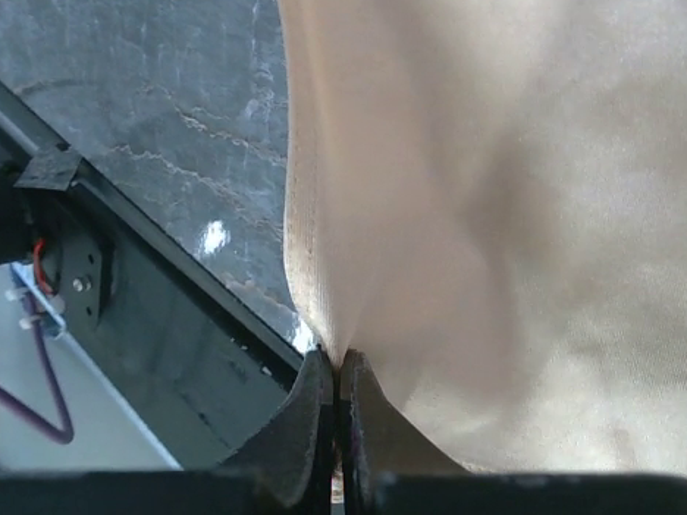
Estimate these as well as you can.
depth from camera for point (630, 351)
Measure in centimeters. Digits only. 15.2
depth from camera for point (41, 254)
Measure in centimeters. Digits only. 38.1
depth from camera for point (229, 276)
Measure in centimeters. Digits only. 26.8
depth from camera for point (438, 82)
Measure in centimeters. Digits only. 17.1
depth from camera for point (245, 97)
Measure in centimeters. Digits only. 23.1
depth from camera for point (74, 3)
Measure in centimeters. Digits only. 30.1
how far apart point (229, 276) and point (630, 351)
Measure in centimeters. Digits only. 17.5
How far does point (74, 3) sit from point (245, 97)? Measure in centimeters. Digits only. 14.0
